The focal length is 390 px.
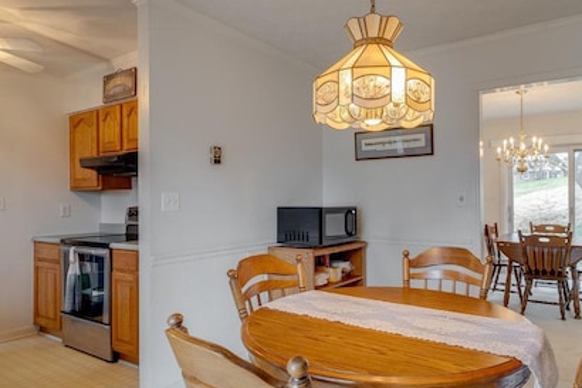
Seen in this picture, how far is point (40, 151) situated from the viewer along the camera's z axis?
3986 mm

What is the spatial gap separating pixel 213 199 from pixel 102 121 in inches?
60.3

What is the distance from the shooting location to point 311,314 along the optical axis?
59.8 inches

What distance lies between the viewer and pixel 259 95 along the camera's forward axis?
10.4ft

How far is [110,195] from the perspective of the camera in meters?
4.23

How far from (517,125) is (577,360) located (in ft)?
13.7

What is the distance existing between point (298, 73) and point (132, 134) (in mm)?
1474

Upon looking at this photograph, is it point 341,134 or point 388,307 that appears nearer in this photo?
point 388,307

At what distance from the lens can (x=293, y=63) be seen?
11.4 ft

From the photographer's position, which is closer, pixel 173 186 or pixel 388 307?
pixel 388 307

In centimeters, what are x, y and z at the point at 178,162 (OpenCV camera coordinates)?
(-68, -19, 257)

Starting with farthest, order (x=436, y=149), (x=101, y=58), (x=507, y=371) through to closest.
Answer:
1. (x=101, y=58)
2. (x=436, y=149)
3. (x=507, y=371)

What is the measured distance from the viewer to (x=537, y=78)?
2618 mm

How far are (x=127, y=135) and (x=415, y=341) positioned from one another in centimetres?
293

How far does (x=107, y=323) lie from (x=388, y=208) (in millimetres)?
2342

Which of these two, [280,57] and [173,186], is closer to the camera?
[173,186]

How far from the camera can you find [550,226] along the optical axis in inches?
177

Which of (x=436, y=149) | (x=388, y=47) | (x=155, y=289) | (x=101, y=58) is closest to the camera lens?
(x=388, y=47)

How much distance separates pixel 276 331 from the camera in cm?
136

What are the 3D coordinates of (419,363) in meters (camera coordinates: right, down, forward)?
(0.35, 0.46, 1.04)

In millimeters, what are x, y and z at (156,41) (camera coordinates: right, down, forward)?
(-776, -901, 2464)

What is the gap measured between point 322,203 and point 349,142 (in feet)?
2.13

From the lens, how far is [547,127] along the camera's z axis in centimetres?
548
